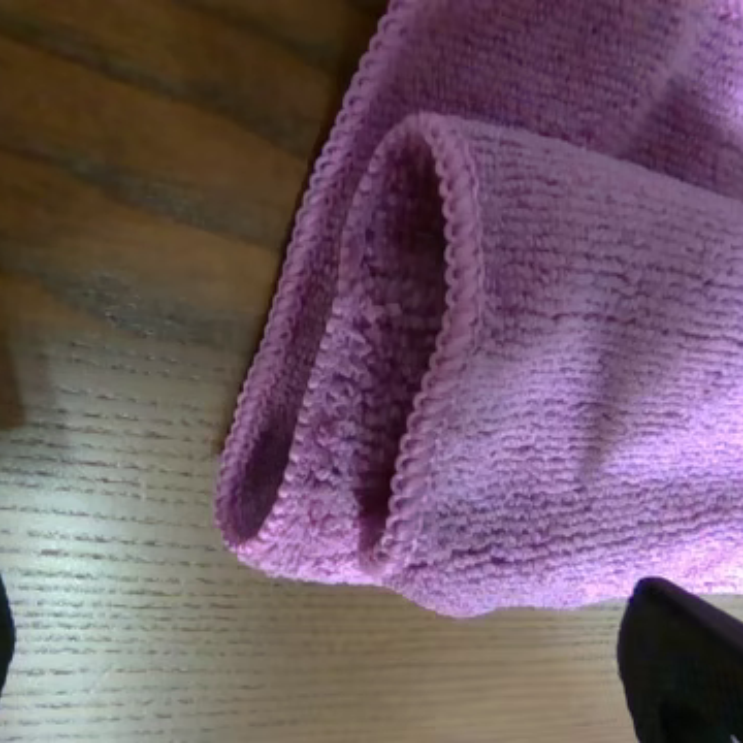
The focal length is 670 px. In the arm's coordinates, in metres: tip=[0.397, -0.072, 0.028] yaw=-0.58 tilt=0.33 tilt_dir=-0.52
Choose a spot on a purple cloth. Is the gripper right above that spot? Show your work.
Purple cloth: at (603, 382)
Spot straight below the gripper: (277, 556)
Gap right in the image ≈ 0.052 m
Gap up in the image ≈ 0.025 m
Image right, in the arm's axes = (cos(yaw), sin(yaw)) = (cos(-0.58), sin(-0.58)) = (0.836, -0.548)
Image up, in the arm's axes = (-sin(yaw), cos(yaw)) = (0.548, 0.836)
Move = gap right · image right + gap up · image up = 0.052 · (0.836, -0.548) + 0.025 · (0.548, 0.836) = (0.057, -0.008) m
Target = tip + move = (0.397, -0.072) + (0.057, -0.008) = (0.454, -0.080) m
Length of the move = √(0.057² + (-0.008)²) = 0.058 m
Lined up (within 0.02 m)? 0.058 ≥ 0.02, so no
